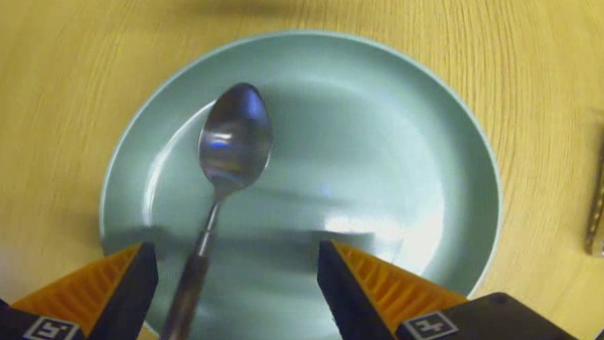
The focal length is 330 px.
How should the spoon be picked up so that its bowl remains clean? The spoon should be grasped gently by its handle, without touching the bowl.
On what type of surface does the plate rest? A light wooden surface.
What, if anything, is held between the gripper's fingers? Nothing is being held.
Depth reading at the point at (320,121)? around 0.178 metres
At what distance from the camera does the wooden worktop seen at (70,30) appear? around 0.192 metres
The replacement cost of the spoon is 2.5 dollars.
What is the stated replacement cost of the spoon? The stated replacement cost of the spoon is 2.5 dollars.
